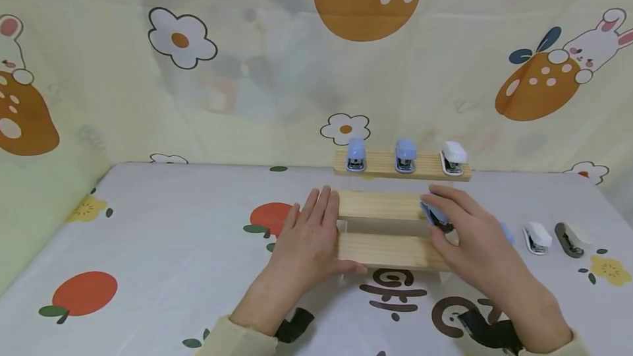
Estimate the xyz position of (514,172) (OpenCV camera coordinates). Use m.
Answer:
(0.435, -0.014, 0.677)

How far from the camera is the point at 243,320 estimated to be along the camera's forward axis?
0.333m

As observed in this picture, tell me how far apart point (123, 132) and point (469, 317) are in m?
0.656

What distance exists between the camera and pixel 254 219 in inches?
23.04

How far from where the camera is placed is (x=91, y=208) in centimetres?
61.3

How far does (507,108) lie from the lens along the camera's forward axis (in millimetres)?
547

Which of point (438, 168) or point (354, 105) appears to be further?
point (354, 105)

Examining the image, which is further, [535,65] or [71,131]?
[71,131]

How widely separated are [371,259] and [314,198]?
126 mm

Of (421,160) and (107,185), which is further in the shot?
(107,185)

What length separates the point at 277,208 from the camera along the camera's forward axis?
60.8 cm

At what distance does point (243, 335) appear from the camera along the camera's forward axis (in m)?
0.318

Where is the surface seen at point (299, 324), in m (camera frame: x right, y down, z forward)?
(-0.020, 0.195, 0.387)

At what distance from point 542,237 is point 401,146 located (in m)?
0.291

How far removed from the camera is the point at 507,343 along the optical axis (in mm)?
320

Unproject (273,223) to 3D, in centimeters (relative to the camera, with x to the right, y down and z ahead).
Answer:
(-7.4, 8.9, 57.4)

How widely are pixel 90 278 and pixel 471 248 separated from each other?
1.755 ft

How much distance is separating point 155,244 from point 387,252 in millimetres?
373

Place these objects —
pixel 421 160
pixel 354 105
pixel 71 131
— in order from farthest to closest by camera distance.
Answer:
1. pixel 71 131
2. pixel 354 105
3. pixel 421 160

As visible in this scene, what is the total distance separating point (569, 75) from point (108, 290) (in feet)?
2.584

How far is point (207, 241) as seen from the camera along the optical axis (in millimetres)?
548

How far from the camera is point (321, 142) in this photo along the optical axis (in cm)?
61.5

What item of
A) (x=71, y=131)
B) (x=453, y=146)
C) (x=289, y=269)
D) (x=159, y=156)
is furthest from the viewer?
(x=159, y=156)
